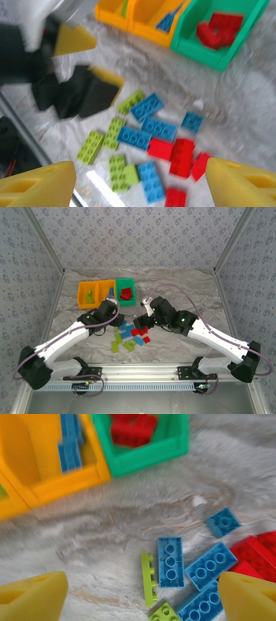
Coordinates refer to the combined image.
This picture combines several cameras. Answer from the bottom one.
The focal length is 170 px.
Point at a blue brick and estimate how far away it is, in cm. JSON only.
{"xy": [169, 561], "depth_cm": 22.1}
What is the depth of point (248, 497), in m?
0.260
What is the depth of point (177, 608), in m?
0.213
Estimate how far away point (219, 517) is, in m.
0.232
